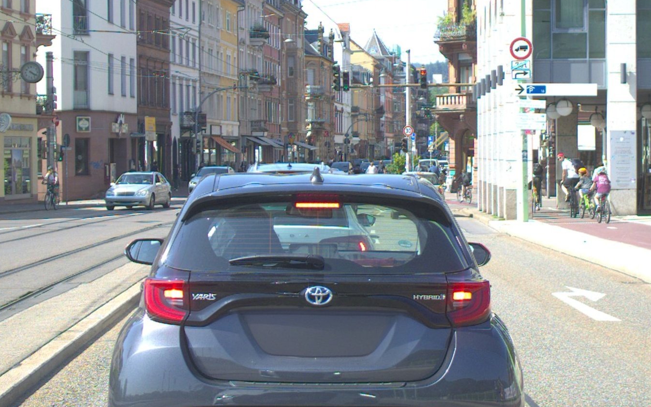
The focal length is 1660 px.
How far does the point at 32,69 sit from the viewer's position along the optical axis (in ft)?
237

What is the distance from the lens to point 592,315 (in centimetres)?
1764

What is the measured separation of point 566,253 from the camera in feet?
97.2

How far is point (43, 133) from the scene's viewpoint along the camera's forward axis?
7393 centimetres

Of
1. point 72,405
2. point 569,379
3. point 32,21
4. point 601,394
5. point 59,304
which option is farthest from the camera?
point 32,21

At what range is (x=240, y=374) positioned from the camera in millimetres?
6698

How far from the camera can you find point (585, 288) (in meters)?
21.4

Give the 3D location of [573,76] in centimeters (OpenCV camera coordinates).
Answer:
(687, -349, 4583)

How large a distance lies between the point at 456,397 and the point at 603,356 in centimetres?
724

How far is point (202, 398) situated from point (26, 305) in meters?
11.5

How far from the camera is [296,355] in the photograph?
677 centimetres

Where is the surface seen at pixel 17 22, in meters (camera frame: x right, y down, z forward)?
(-13.08, -7.66, 70.43)

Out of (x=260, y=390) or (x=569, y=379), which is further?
(x=569, y=379)

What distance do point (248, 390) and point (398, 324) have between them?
2.17ft

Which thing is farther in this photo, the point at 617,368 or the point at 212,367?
the point at 617,368

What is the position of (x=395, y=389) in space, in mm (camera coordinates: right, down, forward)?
(282, 742, 6651)

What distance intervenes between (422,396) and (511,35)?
45235 mm

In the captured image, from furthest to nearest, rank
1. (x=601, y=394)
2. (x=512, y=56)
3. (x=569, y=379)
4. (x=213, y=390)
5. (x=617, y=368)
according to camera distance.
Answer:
1. (x=512, y=56)
2. (x=617, y=368)
3. (x=569, y=379)
4. (x=601, y=394)
5. (x=213, y=390)

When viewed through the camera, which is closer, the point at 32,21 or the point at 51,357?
the point at 51,357

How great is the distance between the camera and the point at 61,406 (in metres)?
10.4

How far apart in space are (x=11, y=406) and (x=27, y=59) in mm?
63186

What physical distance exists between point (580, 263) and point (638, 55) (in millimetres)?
20174

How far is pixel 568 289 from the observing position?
21.2 m
